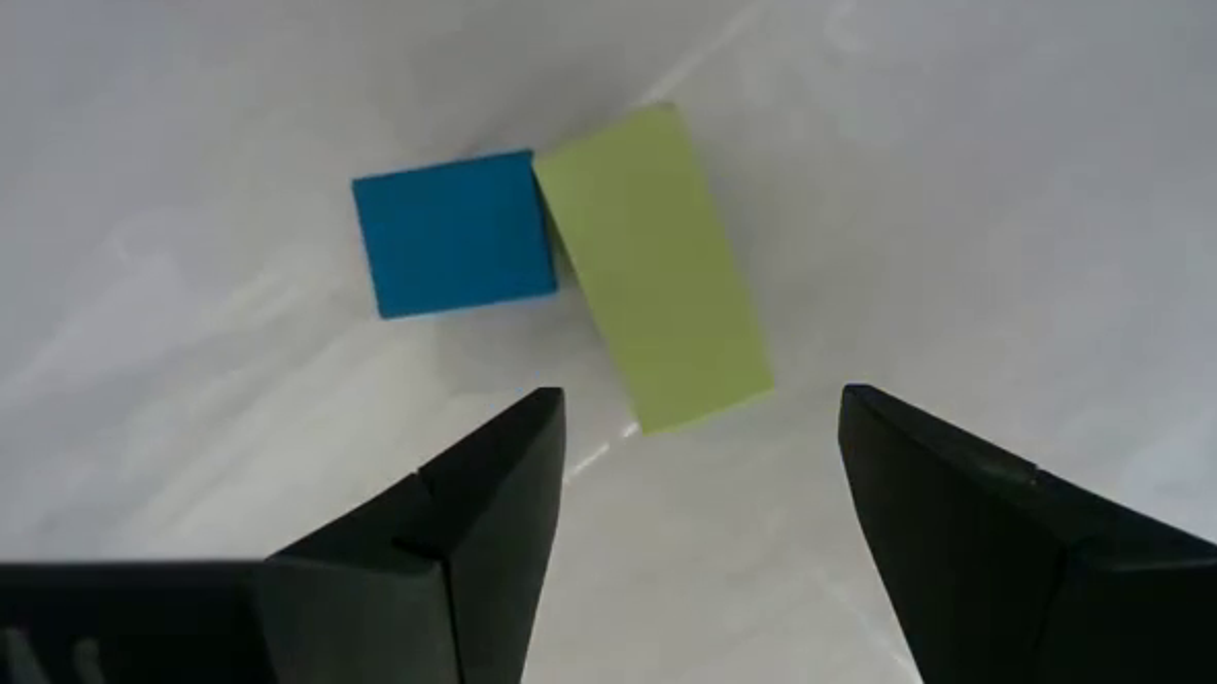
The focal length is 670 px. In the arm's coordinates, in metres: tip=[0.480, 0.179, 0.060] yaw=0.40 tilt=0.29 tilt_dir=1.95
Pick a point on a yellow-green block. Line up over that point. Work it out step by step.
Yellow-green block: pixel (655, 268)
Going straight down, the gripper lands at: (704, 394)
Gap right in the picture ≈ -0.010 m
Gap up in the picture ≈ 0.025 m
Picture right, in the arm's axes = (cos(yaw), sin(yaw)) = (cos(0.40), sin(0.40)) = (0.921, 0.389)
Picture up, in the arm's axes = (-sin(yaw), cos(yaw)) = (-0.389, 0.921)
Move = gap right · picture right + gap up · picture up = -0.010 · (0.921, 0.389) + 0.025 · (-0.389, 0.921) = (-0.019, 0.019) m
Goal = tip + move = (0.480, 0.179) + (-0.019, 0.019) = (0.461, 0.198) m
Length of the move = √((-0.019)² + 0.019²) = 0.027 m
Lined up before moving (within 0.02 m)? 0.027 ≥ 0.02, so no
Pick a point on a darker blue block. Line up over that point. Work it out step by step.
Darker blue block: pixel (456, 235)
Going straight down, the gripper lands at: (704, 394)
Gap right in the picture ≈ -0.050 m
Gap up in the picture ≈ 0.031 m
Picture right, in the arm's axes = (cos(yaw), sin(yaw)) = (cos(0.40), sin(0.40)) = (0.921, 0.389)
Picture up, in the arm's axes = (-sin(yaw), cos(yaw)) = (-0.389, 0.921)
Move = gap right · picture right + gap up · picture up = -0.050 · (0.921, 0.389) + 0.031 · (-0.389, 0.921) = (-0.058, 0.009) m
Goal = tip + move = (0.480, 0.179) + (-0.058, 0.009) = (0.422, 0.188) m
Length of the move = √((-0.058)² + 0.009²) = 0.059 m
Lined up before moving (within 0.02 m)? 0.059 ≥ 0.02, so no
